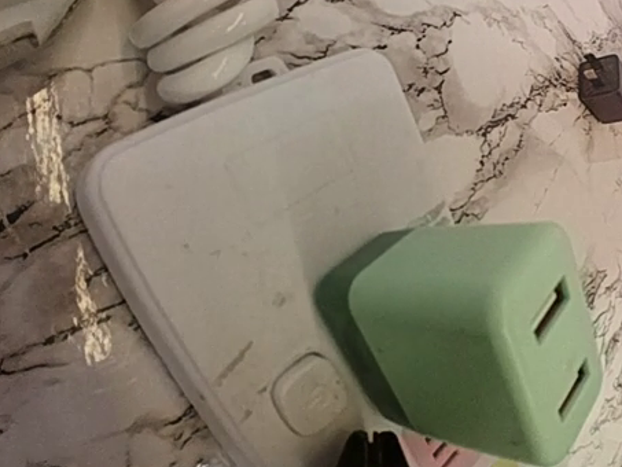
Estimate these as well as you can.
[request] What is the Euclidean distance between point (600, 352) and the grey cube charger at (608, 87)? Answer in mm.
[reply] 160 mm
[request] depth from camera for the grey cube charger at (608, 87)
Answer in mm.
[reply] 215 mm
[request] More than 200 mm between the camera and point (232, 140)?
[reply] No
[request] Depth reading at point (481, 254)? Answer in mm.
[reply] 67 mm
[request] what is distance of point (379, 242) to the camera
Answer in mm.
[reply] 100 mm
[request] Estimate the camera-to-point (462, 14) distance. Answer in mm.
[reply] 173 mm
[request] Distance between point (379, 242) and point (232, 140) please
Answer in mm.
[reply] 39 mm
